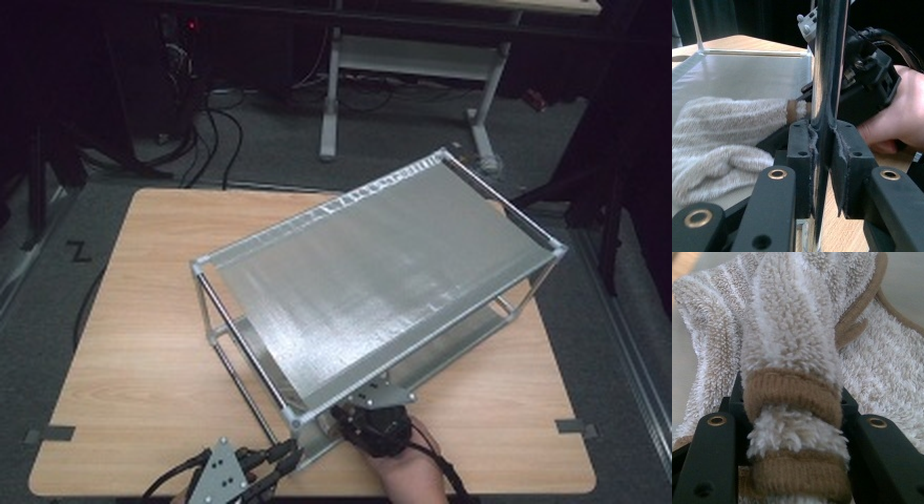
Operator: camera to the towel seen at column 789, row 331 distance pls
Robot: Close to 80 mm.
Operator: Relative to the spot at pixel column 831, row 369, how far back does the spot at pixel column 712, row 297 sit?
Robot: It's 30 mm deeper.
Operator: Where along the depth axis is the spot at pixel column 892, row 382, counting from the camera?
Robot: I'd say 126 mm.
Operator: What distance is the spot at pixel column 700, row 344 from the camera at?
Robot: It's about 107 mm away.
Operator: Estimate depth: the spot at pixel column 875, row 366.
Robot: Roughly 132 mm.
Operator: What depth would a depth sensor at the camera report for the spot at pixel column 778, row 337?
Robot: Somewhere near 78 mm.
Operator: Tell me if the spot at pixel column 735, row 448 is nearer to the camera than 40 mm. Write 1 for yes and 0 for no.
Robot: 0
